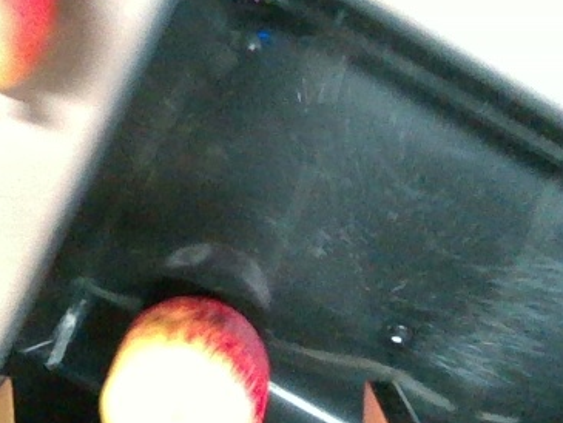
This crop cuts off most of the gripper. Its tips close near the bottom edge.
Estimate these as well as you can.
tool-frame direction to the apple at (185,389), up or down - Down.
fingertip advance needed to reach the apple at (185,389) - 79mm.
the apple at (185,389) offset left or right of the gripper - Left by 6mm.
